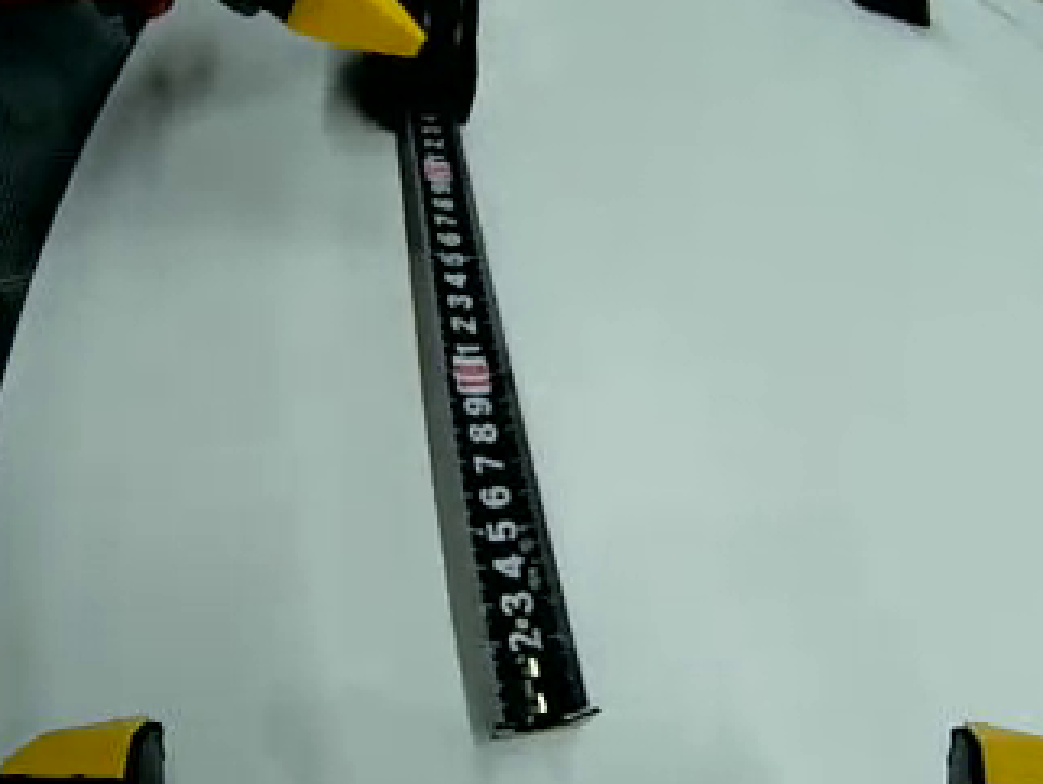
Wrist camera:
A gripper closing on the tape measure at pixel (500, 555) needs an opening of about 2.7 cm.
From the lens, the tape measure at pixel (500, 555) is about 17.5 cm away.
